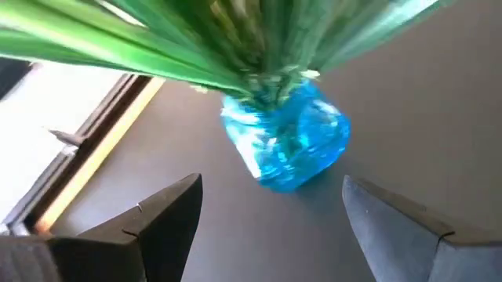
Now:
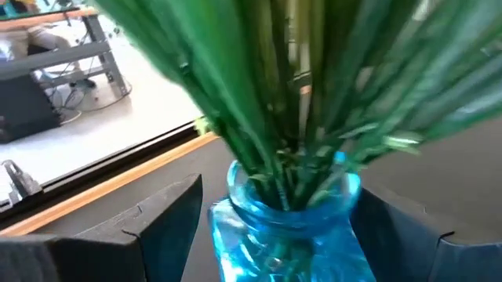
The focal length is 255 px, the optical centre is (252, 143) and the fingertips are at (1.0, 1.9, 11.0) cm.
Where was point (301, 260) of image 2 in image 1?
[290, 131]
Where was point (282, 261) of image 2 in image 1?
[280, 136]
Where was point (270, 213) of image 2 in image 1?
[262, 116]
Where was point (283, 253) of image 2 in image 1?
[279, 132]
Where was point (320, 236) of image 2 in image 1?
[299, 114]
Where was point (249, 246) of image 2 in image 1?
[258, 136]
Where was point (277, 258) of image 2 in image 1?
[276, 137]
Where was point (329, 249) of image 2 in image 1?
[306, 116]
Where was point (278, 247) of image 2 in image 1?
[275, 131]
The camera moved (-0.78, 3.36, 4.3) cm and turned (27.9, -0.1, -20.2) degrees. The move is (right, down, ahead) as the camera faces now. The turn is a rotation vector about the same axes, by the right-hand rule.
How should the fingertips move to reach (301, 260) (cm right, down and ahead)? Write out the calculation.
In image 1: (290, 131)
Lens distortion: small
With the camera's turn undone = (290, 131) rotated by (-27.9, 0.1, 20.2) degrees = (273, 277)
Shift in x = 273 − 301 = -28 px
Pixels from centre = 273 − 252 = 21 px
Depth = (focal length × move right − pixels from centre × move ahead) / shift = (255 × (-0.78) − 21 × 4.3) / (-28) = (-198.9 − 90.3) / (-28) = -289.2 / (-28) = 10.3 cm
Right of the camera = (x − centre x) × depth / focal length = (301 − 252) × 10.3 / 255 = 2.0 cm
Down from the camera = (y − centre y) × depth / focal length = (260 − 143) × 10.3 / 255 = 4.7 cm
Offset = (right, down, depth) − fingertips = (2.0, 4.7, 10.3) − (1.0, 1.9, 11.0) = (1.0, 2.8, -0.7) cm
Between the fingers? no
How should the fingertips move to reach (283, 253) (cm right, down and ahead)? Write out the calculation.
In image 1: (279, 132)
Lens distortion: small
With the camera's turn undone = (279, 132) rotated by (-27.9, 0.1, 20.2) degrees = (261, 273)
Shift in x = 261 − 283 = -22 px
Pixels from centre = 261 − 252 = 9 px
Depth = (focal length × move right − pixels from centre × move ahead) / shift = (255 × (-0.78) − 9 × 4.3) / (-22) = (-198.9 − 38.7) / (-22) = -237.6 / (-22) = 10.8 cm
Right of the camera = (x − centre x) × depth / focal length = (283 − 252) × 10.8 / 255 = 1.3 cm
Down from the camera = (y − centre y) × depth / focal length = (253 − 143) × 10.8 / 255 = 4.7 cm
Offset = (right, down, depth) − fingertips = (1.3, 4.7, 10.8) − (1.0, 1.9, 11.0) = (0.3, 2.8, -0.2) cm
Between the fingers? no
